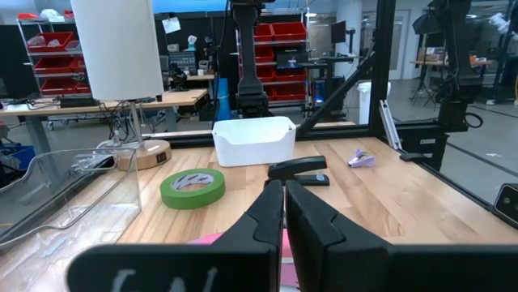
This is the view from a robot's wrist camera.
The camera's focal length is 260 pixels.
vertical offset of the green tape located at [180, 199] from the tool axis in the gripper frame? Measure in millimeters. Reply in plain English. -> 181 mm down in the tool frame.
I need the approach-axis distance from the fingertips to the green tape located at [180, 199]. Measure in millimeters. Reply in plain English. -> 296 mm ahead.
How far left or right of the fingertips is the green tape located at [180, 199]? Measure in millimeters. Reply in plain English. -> It's 149 mm to the left.
